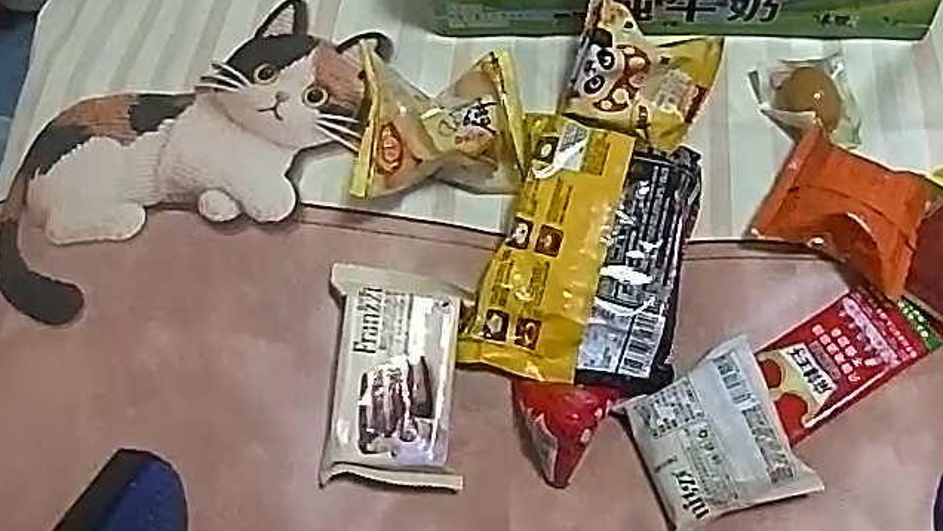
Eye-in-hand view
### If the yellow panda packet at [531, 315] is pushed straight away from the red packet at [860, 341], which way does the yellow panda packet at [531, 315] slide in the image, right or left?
Left.

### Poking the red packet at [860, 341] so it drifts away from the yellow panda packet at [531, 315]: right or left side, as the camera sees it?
Left.

